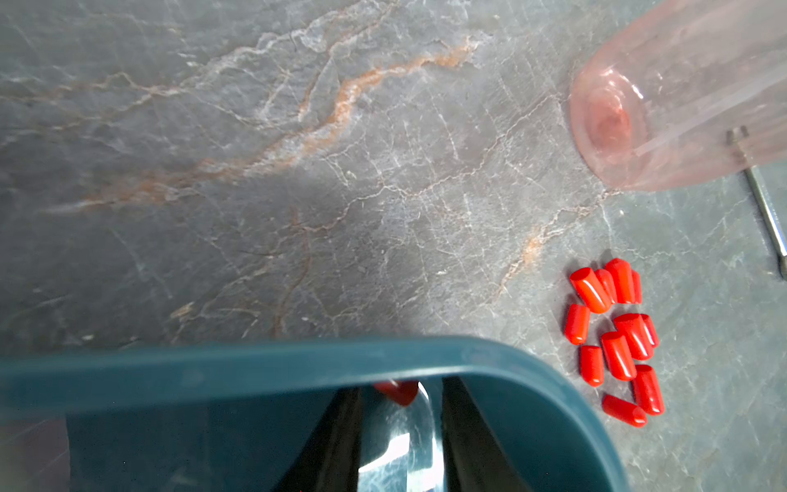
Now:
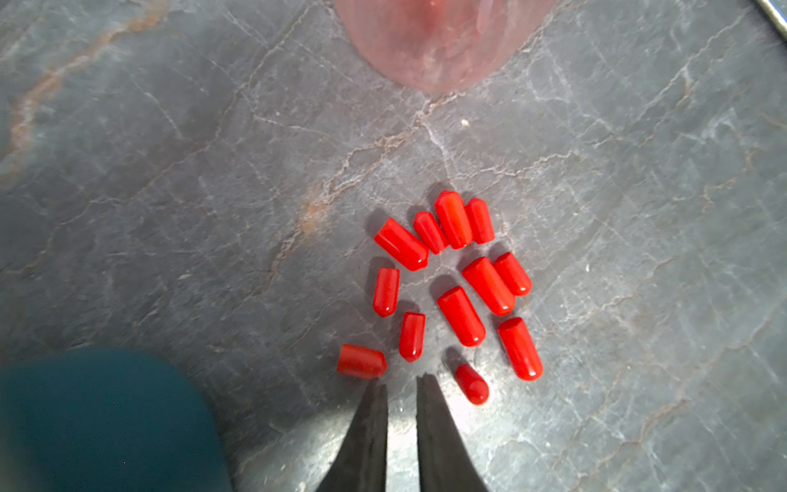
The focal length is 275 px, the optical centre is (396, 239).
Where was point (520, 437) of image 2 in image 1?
[634, 462]
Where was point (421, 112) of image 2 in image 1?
[600, 196]
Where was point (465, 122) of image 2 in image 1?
[622, 212]
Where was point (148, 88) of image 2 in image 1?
[441, 111]
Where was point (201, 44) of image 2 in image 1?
[480, 94]
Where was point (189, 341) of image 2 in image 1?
[436, 331]
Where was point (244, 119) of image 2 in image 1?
[499, 160]
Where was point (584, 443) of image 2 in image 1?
[667, 473]
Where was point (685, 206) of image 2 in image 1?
[721, 309]
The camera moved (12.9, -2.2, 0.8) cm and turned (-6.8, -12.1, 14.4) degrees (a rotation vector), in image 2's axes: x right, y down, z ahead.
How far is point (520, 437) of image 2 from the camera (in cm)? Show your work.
In image 1: (634, 462)
Lens distortion: small, but non-square pixels can throw off triangulation
Estimated depth ≈ 12.0 cm
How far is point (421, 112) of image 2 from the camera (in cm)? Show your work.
In image 1: (600, 196)
Lens distortion: small, but non-square pixels can throw off triangulation
Estimated depth ≈ 12.1 cm
